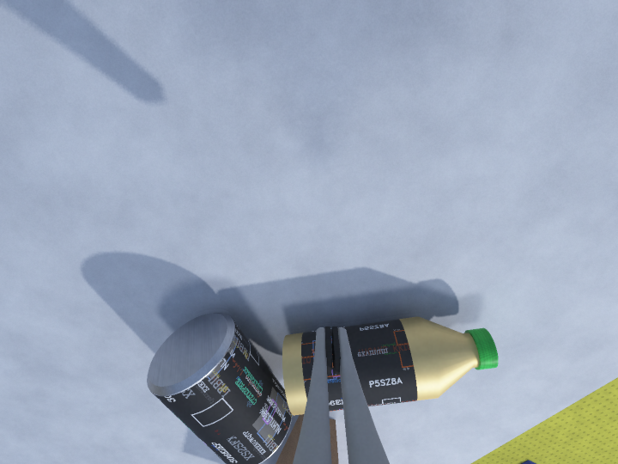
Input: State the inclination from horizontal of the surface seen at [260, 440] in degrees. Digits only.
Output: 34
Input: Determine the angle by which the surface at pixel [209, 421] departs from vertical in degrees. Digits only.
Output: 83
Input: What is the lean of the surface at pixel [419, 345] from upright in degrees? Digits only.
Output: 26
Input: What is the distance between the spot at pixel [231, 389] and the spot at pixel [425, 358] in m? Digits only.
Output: 0.140
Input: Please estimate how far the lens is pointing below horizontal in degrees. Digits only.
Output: 61
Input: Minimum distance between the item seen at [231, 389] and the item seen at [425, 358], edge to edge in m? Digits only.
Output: 0.010
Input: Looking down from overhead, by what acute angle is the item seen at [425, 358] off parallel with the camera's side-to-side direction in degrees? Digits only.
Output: 11
